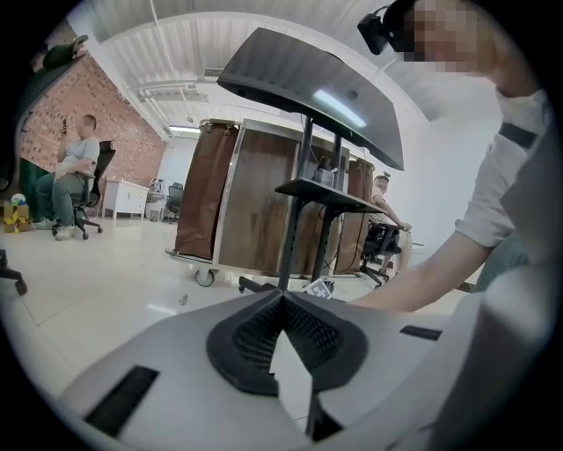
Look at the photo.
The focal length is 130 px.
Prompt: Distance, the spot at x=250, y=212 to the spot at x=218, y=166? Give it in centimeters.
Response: Roughly 35.3 cm.

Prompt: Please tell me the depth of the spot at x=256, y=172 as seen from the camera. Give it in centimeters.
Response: It's 74.2 cm away.

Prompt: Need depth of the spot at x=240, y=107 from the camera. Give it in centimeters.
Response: Maybe 217.8 cm.

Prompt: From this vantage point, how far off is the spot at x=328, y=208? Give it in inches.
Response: Approximately 28.1 in.

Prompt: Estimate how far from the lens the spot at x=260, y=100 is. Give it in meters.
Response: Roughly 0.468 m.

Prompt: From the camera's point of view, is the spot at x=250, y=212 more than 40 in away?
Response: No

